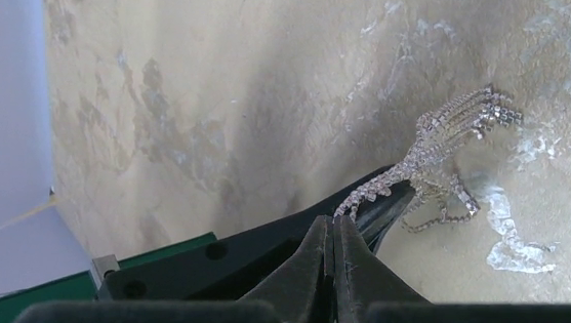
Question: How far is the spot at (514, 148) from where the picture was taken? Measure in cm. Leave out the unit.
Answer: 18.4

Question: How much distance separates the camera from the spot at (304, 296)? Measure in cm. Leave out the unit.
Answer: 8.0

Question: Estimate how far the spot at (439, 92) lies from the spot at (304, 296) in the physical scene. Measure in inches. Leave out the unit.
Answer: 5.9

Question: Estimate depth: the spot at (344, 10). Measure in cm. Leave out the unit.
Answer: 22.2

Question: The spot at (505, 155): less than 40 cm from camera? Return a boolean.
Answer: true

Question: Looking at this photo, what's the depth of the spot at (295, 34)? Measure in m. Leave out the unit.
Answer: 0.254

